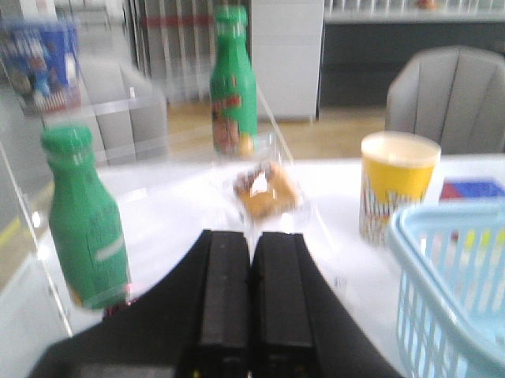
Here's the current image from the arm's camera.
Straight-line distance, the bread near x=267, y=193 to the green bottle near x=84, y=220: 9.6 in.
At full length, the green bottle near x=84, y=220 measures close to 7.5 in.
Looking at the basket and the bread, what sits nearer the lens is the basket.
